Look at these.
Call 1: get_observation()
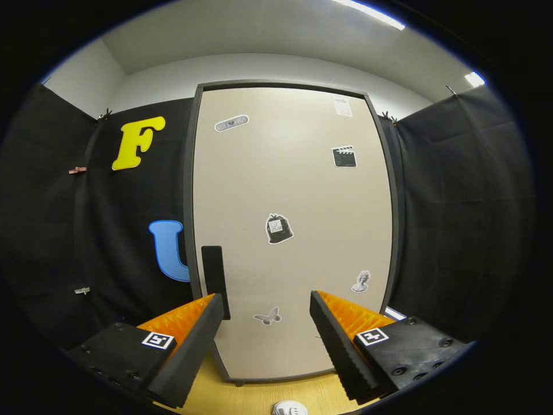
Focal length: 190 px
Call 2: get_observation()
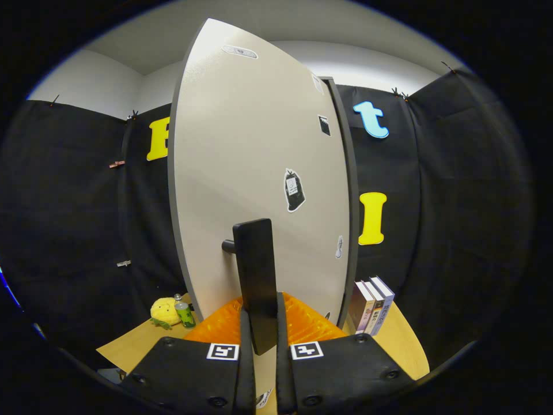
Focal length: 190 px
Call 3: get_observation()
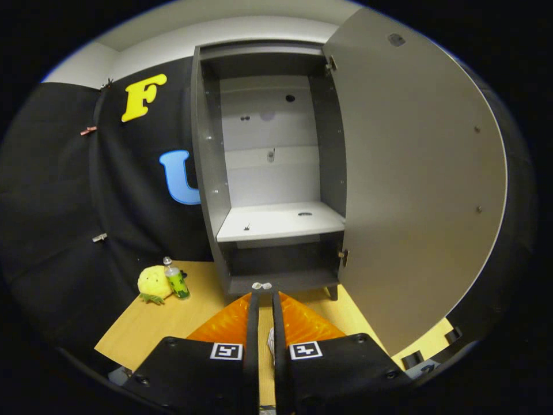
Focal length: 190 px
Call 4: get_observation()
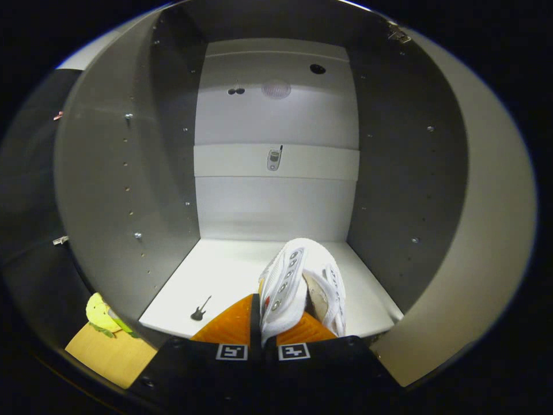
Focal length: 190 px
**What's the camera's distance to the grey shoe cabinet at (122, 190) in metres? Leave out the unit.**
0.154

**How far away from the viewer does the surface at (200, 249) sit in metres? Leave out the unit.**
0.348

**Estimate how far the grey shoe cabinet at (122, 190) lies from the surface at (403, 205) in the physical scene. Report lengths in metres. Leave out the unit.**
0.348

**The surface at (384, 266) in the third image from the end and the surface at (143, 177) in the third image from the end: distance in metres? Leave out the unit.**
1.456

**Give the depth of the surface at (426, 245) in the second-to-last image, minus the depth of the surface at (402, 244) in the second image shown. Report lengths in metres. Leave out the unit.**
-0.660

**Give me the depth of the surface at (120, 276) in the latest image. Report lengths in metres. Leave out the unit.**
0.138

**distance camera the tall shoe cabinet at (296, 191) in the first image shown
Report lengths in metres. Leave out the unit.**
0.287

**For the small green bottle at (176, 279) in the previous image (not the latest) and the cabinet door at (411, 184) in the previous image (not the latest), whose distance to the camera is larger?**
small green bottle

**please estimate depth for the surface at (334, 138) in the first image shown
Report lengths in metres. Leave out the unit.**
0.300

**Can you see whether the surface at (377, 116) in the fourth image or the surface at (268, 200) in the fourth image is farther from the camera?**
surface at (268, 200) in the fourth image

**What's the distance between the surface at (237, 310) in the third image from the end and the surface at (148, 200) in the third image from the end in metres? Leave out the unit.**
1.009

